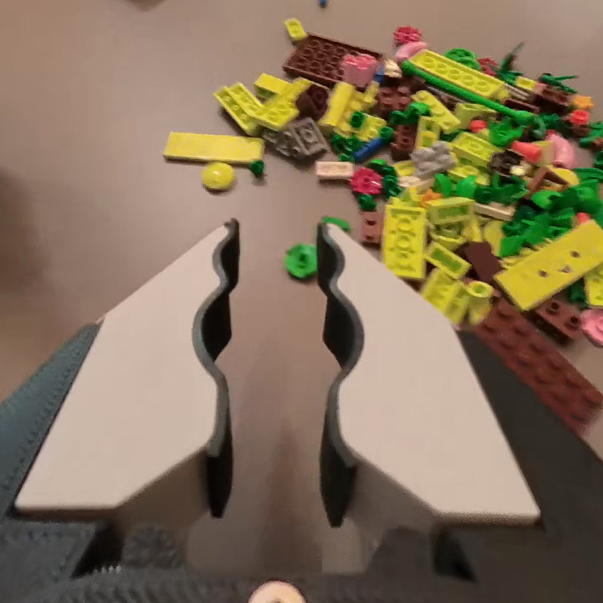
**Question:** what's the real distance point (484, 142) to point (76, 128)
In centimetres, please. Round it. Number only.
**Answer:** 21

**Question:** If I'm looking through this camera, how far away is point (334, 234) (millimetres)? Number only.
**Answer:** 124

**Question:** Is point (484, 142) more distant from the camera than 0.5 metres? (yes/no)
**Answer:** No

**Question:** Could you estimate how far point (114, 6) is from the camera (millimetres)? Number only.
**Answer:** 300

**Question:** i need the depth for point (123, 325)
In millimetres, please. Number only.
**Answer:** 93

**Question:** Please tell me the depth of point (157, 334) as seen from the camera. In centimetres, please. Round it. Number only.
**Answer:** 9

